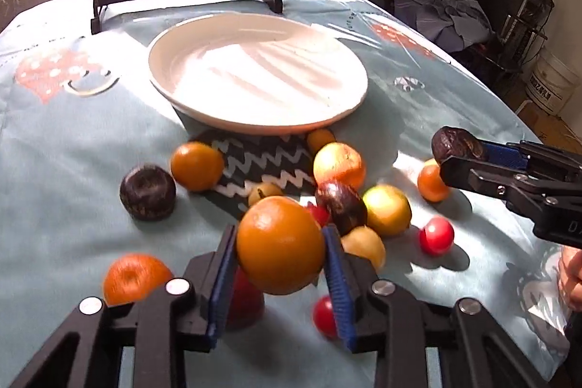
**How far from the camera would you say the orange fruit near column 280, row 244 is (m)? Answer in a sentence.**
The camera is separated from the orange fruit near column 280, row 244 by 0.100 metres.

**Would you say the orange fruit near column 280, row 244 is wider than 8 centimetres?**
no

